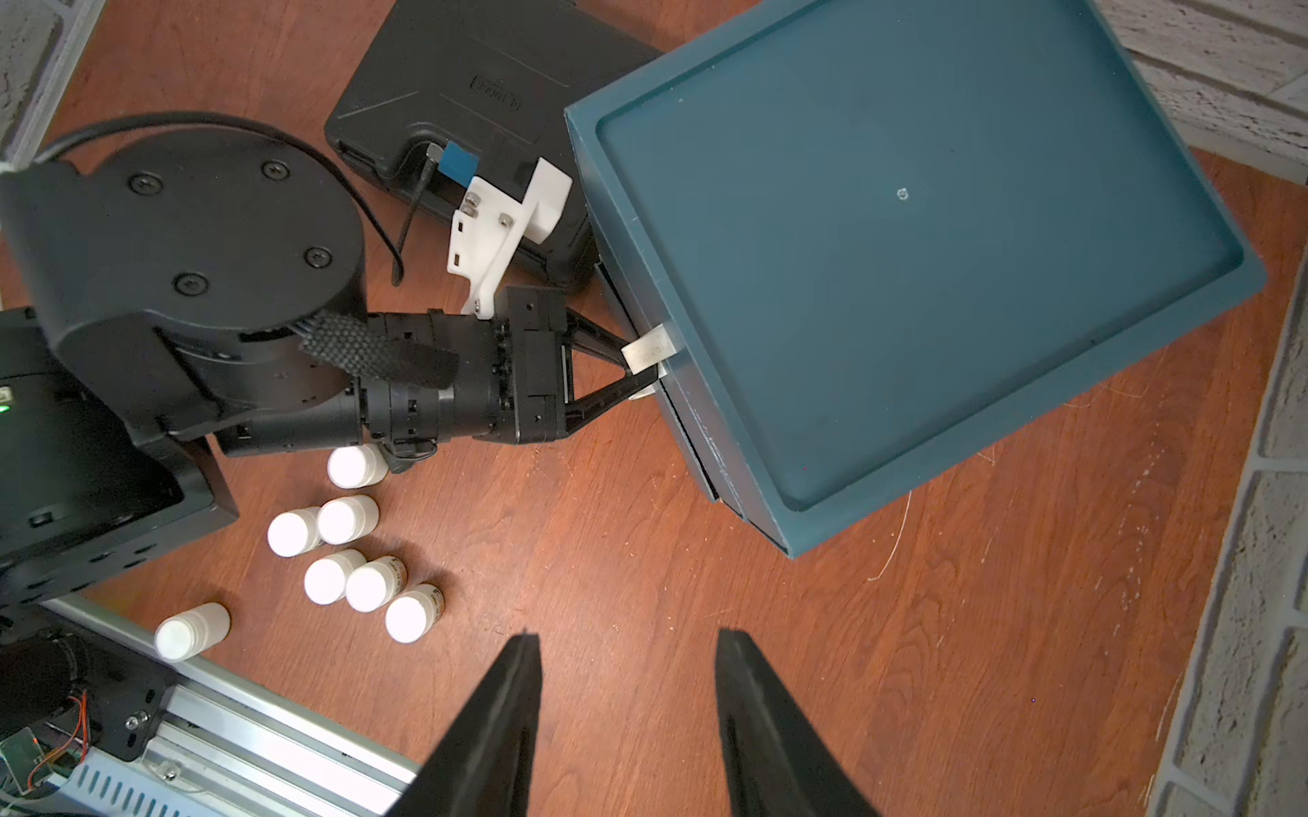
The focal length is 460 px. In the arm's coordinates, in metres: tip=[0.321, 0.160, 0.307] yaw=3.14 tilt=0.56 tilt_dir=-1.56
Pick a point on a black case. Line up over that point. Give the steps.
Black case: at (474, 72)
Going straight down, the gripper lands at: (641, 504)
Error right in the image ≈ -0.130 m
Error up in the image ≈ 0.312 m
Image right, in the arm's axes = (cos(yaw), sin(yaw)) = (cos(3.14), sin(3.14)) = (-1.000, 0.002)
Image up, in the arm's axes = (-sin(yaw), cos(yaw)) = (-0.002, -1.000)
Move = error right * image right + error up * image up = -0.130 * (-1.000, 0.002) + 0.312 * (-0.002, -1.000) = (0.129, -0.312) m
Target = tip + move = (0.321, 0.160) + (0.129, -0.312) = (0.450, -0.152) m
Length of the move = sqrt(0.129^2 + (-0.312)^2) = 0.338 m
Lined up already (within 0.02 m)? 0.338 >= 0.02, so no
